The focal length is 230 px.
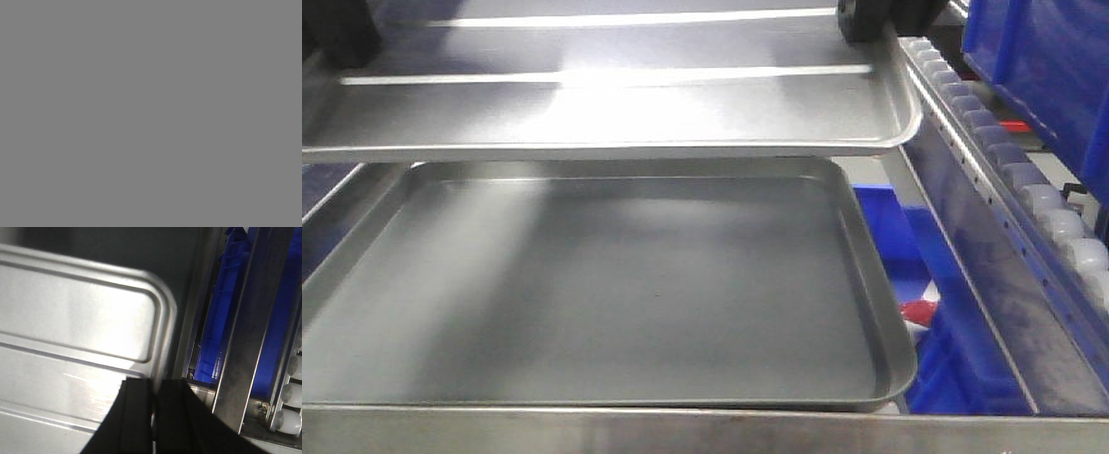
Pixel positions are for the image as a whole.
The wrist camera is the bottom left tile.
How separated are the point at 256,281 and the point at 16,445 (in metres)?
0.265

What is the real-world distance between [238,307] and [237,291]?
0.76 inches

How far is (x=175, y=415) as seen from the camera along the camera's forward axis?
0.089 metres

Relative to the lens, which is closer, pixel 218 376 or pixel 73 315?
pixel 73 315

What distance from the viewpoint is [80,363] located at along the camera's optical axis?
0.416 feet

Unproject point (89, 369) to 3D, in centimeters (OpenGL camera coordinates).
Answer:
(-3.3, -2.0, -12.7)

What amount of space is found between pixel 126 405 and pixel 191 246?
246 mm

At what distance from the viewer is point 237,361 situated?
0.861 ft

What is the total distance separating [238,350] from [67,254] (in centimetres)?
23.5

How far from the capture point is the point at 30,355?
0.129m

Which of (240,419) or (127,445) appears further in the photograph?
(240,419)

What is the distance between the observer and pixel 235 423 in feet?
0.852

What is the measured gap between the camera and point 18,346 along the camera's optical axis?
12.9cm

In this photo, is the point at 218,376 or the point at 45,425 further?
the point at 218,376

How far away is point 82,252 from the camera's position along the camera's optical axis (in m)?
0.297

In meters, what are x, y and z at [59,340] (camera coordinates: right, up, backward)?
(-0.049, -0.004, -0.126)

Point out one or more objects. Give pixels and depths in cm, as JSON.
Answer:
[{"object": "silver tray", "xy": [71, 321], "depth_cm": 12.4}]

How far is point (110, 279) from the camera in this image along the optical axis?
115 millimetres
